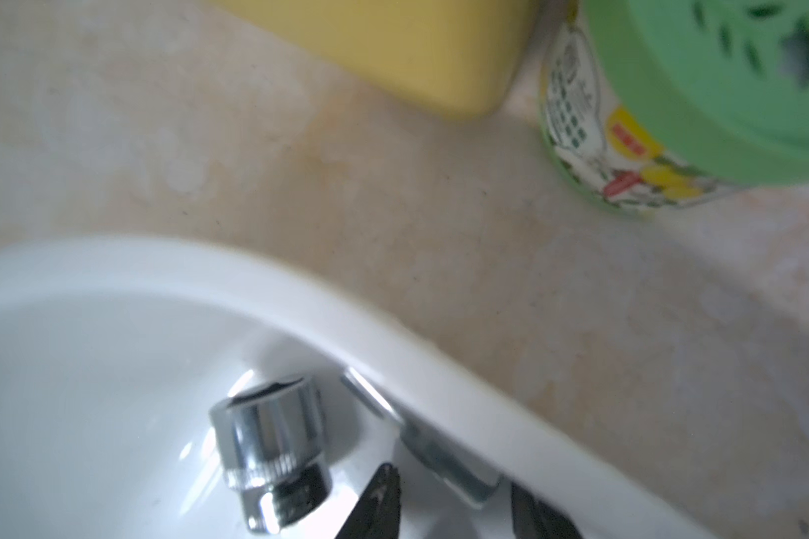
Prompt: Quick one, camera's view: which side of the green-lidded jar near [730, 78] is closer to the gripper, left or right?
Response: left

Prompt: Suppose a radar at the camera lens pinged once. Would the echo off the stubby chrome socket near [269, 444] arrive after the echo off the green-lidded jar near [730, 78]?
Response: yes

Prompt: If a bug swapped left and right in a detector, which object would it wrongly call the right one, the green-lidded jar near [730, 78] or the stubby chrome socket near [269, 444]?
Response: the stubby chrome socket

Prompt: Towing the green-lidded jar near [730, 78] and the stubby chrome socket near [269, 444] away from the lens together, is the green-lidded jar near [730, 78] the trailing one?
Response: yes

